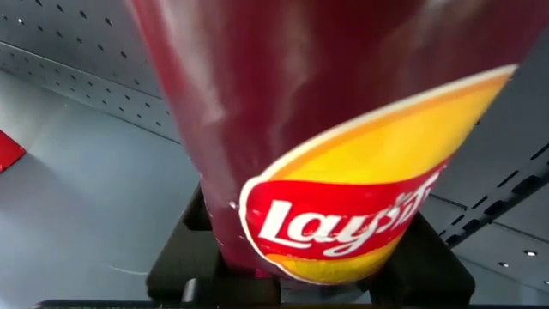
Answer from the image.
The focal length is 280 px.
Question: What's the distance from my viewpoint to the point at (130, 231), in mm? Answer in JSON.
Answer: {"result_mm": 240}

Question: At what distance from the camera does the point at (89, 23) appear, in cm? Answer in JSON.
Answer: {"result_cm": 22.4}

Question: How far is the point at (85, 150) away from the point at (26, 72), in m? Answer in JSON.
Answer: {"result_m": 0.160}

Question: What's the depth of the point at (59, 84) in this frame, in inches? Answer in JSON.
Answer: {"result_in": 13.3}

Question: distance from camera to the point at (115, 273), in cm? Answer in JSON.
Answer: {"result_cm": 21.9}

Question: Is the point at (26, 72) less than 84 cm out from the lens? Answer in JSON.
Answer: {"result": true}

